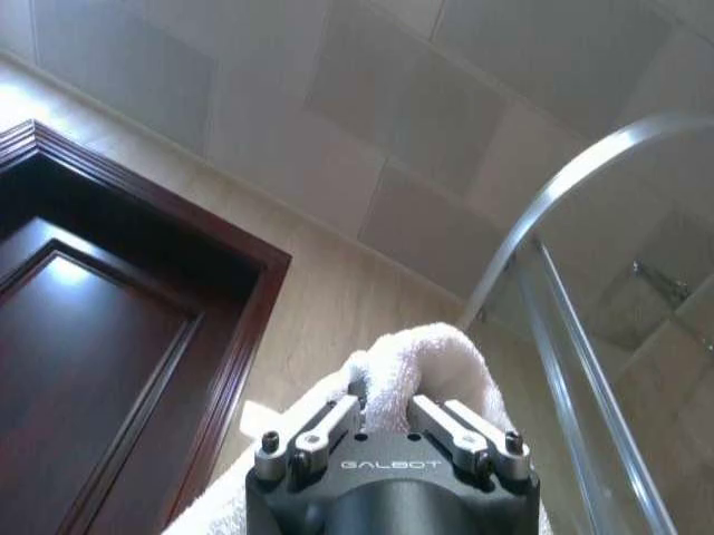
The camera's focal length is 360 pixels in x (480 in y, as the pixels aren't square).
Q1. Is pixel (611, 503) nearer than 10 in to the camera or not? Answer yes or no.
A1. No.

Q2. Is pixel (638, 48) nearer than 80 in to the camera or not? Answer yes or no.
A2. Yes.

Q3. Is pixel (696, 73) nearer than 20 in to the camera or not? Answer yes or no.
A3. No.

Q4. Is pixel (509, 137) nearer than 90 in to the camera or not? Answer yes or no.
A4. Yes.

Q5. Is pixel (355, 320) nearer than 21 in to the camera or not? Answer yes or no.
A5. No.

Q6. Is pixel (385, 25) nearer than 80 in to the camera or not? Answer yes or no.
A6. Yes.

